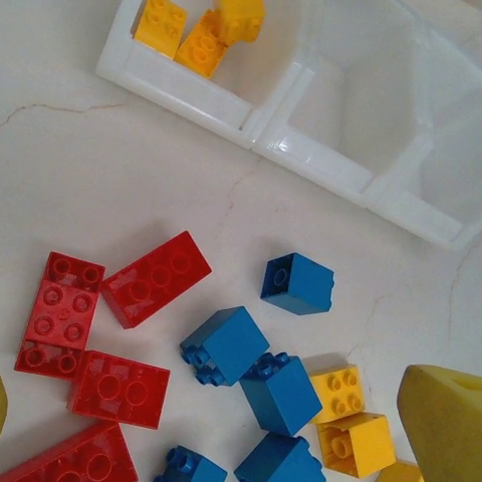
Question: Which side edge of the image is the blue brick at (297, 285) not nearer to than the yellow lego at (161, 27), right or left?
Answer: left

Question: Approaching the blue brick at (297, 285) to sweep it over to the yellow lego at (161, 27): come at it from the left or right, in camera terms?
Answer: right

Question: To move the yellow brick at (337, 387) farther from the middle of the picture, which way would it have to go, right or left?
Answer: right

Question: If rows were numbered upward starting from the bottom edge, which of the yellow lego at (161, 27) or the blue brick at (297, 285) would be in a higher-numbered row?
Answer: the yellow lego

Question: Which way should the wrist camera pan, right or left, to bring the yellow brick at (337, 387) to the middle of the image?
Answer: right

